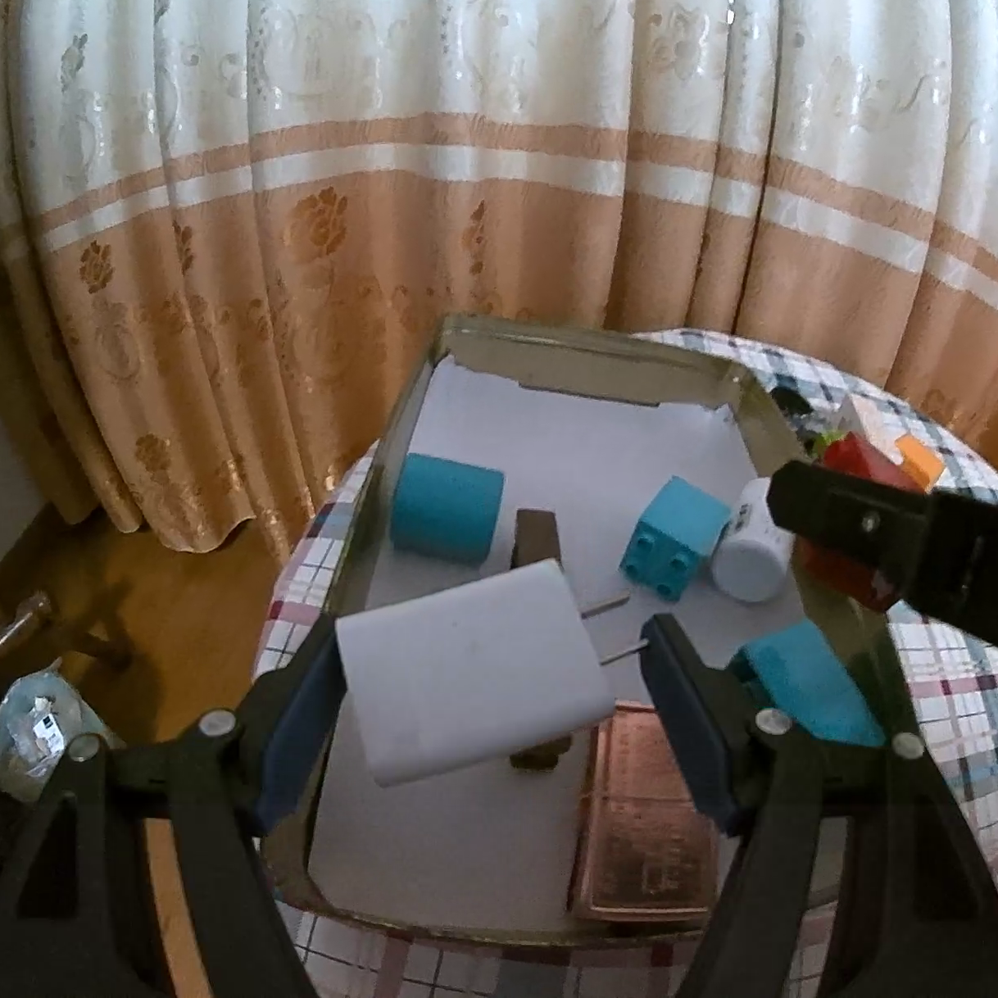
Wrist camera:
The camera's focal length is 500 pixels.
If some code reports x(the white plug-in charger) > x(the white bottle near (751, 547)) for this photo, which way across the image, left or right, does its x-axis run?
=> Left.
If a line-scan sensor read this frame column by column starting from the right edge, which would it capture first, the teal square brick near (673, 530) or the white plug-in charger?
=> The teal square brick.
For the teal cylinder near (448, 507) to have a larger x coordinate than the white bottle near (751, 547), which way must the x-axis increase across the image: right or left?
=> Left.
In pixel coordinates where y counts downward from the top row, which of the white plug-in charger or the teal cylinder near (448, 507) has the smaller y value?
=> The teal cylinder.
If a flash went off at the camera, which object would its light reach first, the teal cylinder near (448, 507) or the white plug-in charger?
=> The white plug-in charger.
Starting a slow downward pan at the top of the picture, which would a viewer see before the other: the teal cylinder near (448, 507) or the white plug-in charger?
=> The teal cylinder.
